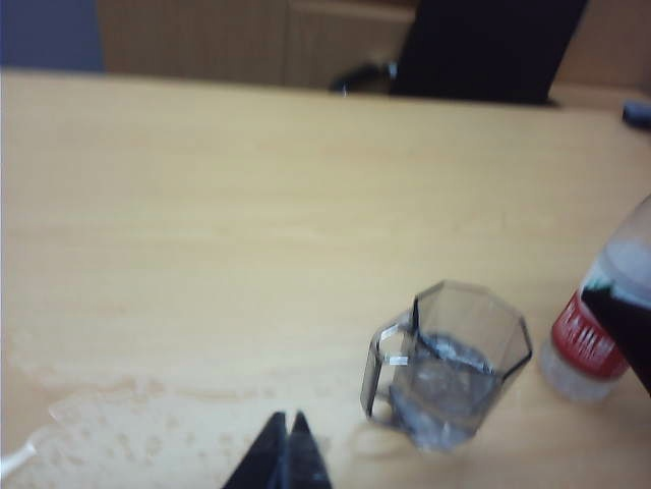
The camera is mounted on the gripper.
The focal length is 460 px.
From pixel (279, 402), how far is pixel (95, 446)? Answer in inches. Answer: My estimate is 5.0 in.
From pixel (454, 17), how far is pixel (430, 255)? Answer in inches. Answer: My estimate is 40.1 in.
From pixel (173, 141), how far is pixel (210, 393)? Answer in inches. Answer: My estimate is 16.3 in.
How far off is pixel (433, 395) from whoever took this picture? Answer in inches. Answer: Depth: 12.2 in.
Which object has the greater depth, pixel (279, 402) or pixel (454, 17)? Answer: Pixel (454, 17) is further.
Which one is farther, camera-wise: pixel (210, 393) or pixel (173, 141)? Answer: Pixel (173, 141) is further.
How far into the scene is pixel (430, 255), counting from the camera? Answer in inches. Answer: Around 21.2 in.
